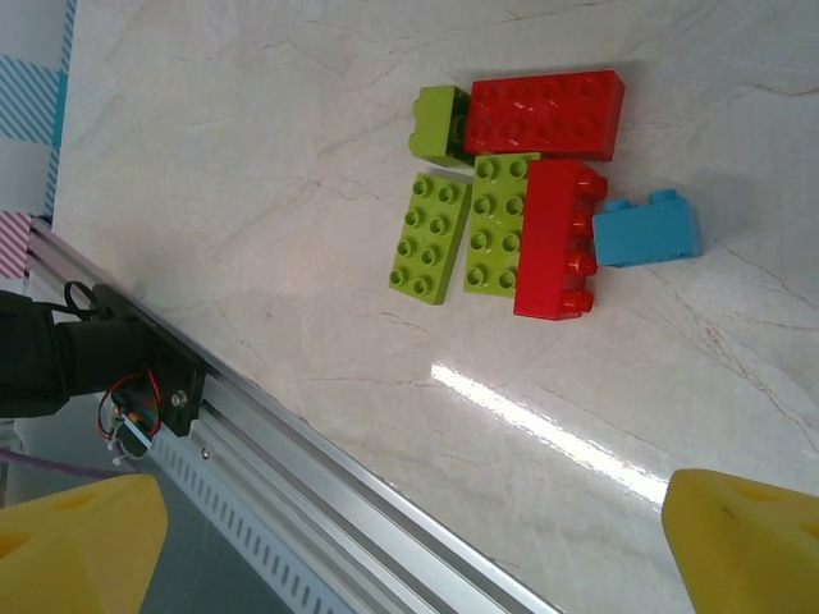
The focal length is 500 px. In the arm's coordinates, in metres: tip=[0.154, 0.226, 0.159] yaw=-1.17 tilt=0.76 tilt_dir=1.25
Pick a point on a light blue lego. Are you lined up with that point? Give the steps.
Light blue lego: at (653, 233)
Spot straight below the gripper: (613, 391)
Gap right in the picture ≈ 0.022 m
Gap up in the picture ≈ 0.062 m
Picture right, in the arm's axes = (cos(yaw), sin(yaw)) = (cos(-1.17), sin(-1.17)) = (0.390, -0.921)
Picture up, in the arm's axes = (-sin(yaw), cos(yaw)) = (0.921, 0.390)
Move = gap right × picture right + gap up × picture up = 0.022 × (0.390, -0.921) + 0.062 × (0.921, 0.390) = (0.066, 0.004) m
Target = tip + move = (0.154, 0.226) + (0.066, 0.004) = (0.220, 0.230) m
Length of the move = √(0.066² + 0.004²) = 0.066 m
Lined up (within 0.02 m)? 0.066 ≥ 0.02, so no
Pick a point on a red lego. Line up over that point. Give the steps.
Red lego: at (558, 115)
Spot straight below the gripper: (613, 391)
Gap right in the picture ≈ -0.015 m
Gap up in the picture ≈ 0.116 m
Picture right, in the arm's axes = (cos(yaw), sin(yaw)) = (cos(-1.17), sin(-1.17)) = (0.390, -0.921)
Picture up, in the arm's axes = (-sin(yaw), cos(yaw)) = (0.921, 0.390)
Move = gap right × picture right + gap up × picture up = -0.015 × (0.390, -0.921) + 0.116 × (0.921, 0.390) = (0.101, 0.059) m
Target = tip + move = (0.154, 0.226) + (0.101, 0.059) = (0.255, 0.285) m
Length of the move = √(0.101² + 0.059²) = 0.117 m
Lined up to begin with (within 0.02 m)? 0.117 ≥ 0.02, so no
